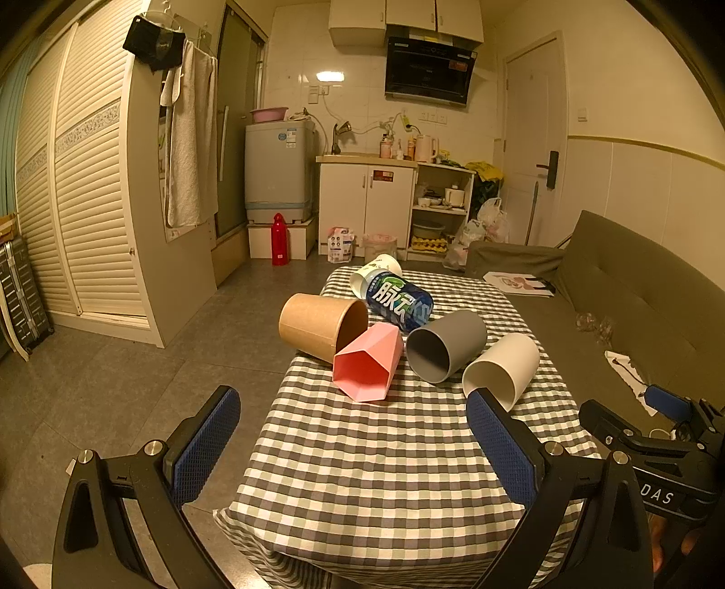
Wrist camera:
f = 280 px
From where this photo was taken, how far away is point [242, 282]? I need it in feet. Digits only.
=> 5.7
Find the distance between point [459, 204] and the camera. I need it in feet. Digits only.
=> 6.8
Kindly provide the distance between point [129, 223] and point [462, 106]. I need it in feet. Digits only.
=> 8.5
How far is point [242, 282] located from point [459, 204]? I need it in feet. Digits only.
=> 5.9
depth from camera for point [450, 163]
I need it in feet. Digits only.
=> 6.4
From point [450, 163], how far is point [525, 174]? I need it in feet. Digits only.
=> 2.1
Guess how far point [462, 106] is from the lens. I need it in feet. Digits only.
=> 6.1
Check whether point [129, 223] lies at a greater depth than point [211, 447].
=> yep
